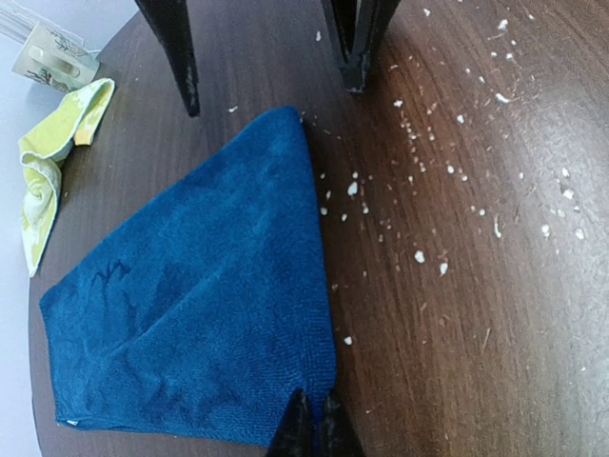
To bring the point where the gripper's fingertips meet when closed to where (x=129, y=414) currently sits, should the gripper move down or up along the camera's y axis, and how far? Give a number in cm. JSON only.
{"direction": "down", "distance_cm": 6.0}

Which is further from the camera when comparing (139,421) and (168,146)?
(168,146)

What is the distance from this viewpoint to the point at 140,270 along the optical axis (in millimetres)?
180

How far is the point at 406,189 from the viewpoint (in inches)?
4.76

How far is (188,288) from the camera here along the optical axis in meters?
0.155

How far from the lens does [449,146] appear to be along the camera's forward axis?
116 millimetres

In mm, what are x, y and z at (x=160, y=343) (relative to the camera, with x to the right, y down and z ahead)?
(-82, 57, 153)

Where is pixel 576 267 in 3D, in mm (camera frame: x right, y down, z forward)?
(91, 10, 84)

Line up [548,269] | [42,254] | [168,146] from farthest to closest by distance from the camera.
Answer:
1. [42,254]
2. [168,146]
3. [548,269]

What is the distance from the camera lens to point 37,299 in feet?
1.046

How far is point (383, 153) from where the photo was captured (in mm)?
129

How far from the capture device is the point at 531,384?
8.4 centimetres

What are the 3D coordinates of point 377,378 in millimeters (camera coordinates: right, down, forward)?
(24, 52, 110)

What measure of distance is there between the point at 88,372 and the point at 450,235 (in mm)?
259

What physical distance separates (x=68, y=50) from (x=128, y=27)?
4.23 inches

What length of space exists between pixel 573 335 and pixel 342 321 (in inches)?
3.44

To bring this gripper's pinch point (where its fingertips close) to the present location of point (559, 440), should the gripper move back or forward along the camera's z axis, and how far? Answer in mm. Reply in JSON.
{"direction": "back", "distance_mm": 20}

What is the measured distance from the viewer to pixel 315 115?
0.151 m

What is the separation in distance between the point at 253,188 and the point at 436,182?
8.2 cm

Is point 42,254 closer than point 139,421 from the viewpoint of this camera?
No

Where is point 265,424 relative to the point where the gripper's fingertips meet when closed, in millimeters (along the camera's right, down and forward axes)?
(-21, 25, 25)

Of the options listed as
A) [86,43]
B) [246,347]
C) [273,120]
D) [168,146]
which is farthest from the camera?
[86,43]

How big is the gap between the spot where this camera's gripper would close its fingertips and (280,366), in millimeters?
33

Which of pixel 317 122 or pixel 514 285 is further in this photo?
pixel 317 122

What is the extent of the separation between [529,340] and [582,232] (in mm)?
42

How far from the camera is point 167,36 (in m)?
0.083

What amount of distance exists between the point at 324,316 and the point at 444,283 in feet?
0.156
